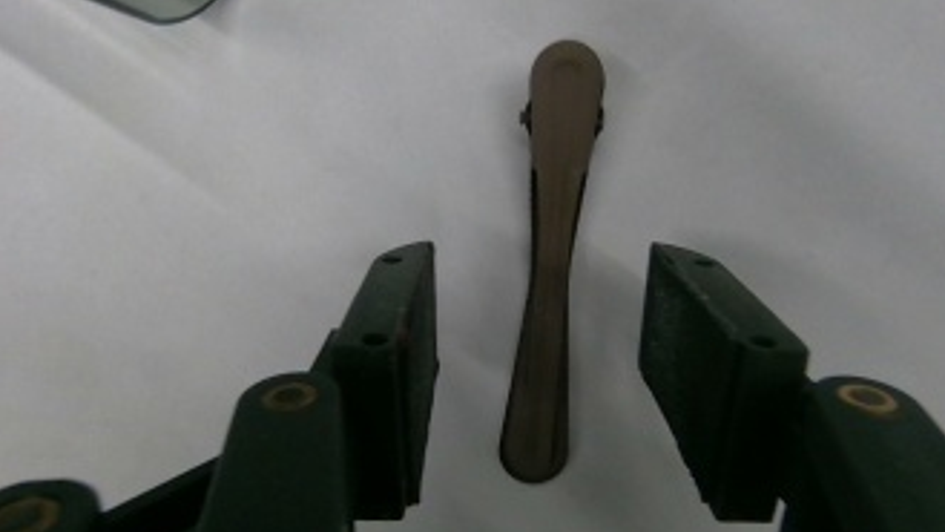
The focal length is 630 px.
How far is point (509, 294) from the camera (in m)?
0.120
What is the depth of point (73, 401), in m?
0.128
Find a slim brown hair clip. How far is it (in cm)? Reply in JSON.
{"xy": [550, 251], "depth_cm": 11.5}
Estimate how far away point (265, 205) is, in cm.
12.0
